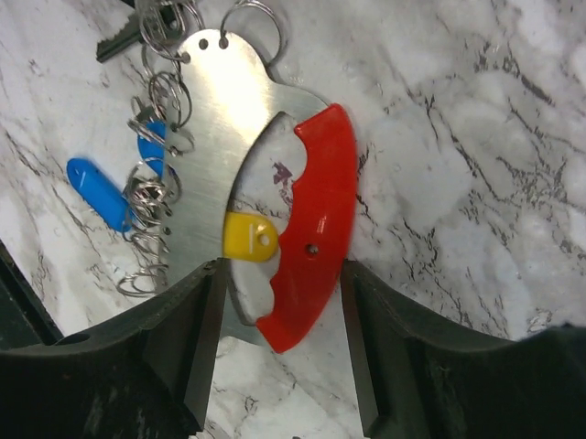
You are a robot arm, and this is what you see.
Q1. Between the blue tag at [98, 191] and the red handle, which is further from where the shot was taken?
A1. The blue tag

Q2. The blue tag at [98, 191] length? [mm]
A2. 44 mm

